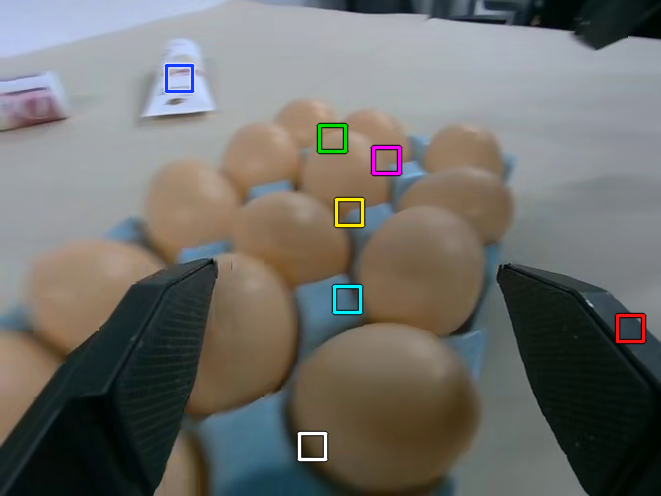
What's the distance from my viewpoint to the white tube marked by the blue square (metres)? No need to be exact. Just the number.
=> 0.37
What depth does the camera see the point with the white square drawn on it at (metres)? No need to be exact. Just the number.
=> 0.09
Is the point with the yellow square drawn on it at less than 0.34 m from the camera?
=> yes
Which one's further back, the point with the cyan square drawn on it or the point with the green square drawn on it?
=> point with the green square drawn on it
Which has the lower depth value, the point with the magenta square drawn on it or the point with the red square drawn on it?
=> point with the red square drawn on it
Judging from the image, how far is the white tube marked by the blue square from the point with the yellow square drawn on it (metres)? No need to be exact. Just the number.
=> 0.28
